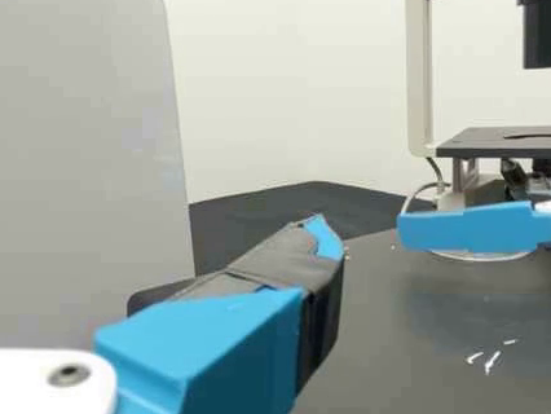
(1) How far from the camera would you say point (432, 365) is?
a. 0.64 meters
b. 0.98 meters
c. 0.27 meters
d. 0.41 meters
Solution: c
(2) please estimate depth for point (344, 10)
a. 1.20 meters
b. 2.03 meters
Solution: a
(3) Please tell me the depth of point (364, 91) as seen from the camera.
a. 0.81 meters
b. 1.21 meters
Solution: b
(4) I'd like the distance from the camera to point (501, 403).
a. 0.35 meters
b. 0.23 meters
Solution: b
